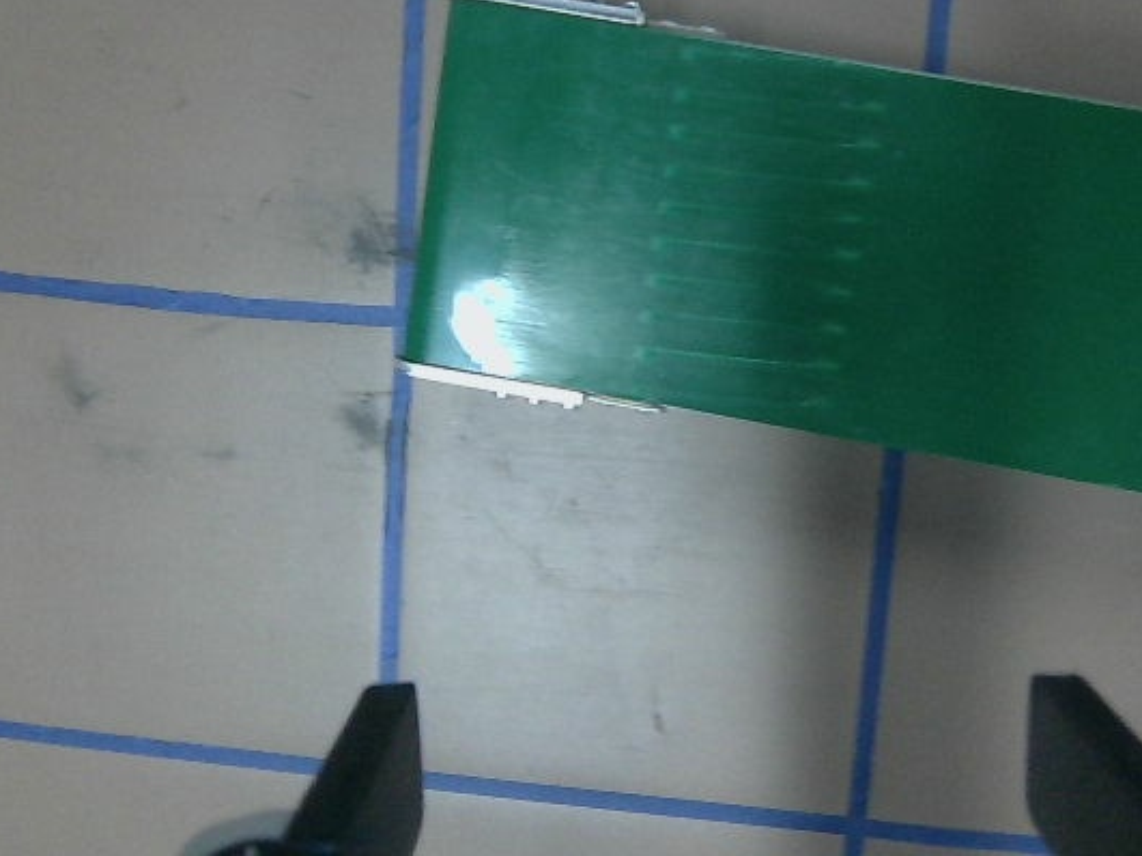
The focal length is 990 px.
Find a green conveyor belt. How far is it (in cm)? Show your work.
Position in the image: (921, 263)
Endpoints: (855, 438), (917, 73)
Apparent size = √((917 − 855)² + (438 − 73)²) = 370 px
Real size ≈ 14.7 cm
Distance from the camera = focal length × real size ÷ apparent size = 990 × 14.7 ÷ 370 = 39.3 cm
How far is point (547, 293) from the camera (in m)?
0.405
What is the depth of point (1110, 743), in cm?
12.3
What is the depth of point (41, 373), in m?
0.500
